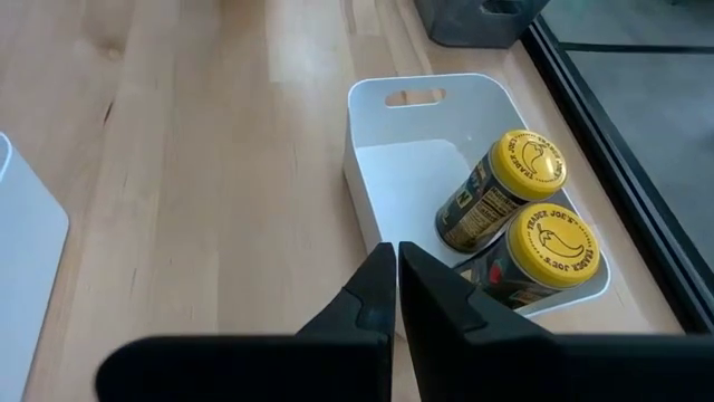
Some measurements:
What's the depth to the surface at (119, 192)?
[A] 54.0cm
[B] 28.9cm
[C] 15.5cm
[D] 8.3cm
B
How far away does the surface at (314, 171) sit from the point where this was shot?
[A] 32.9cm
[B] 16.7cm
A
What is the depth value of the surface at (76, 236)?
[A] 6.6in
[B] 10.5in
B
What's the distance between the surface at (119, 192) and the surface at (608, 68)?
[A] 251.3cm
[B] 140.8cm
A
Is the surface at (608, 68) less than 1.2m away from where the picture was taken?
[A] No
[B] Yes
A
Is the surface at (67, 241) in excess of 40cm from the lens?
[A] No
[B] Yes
A
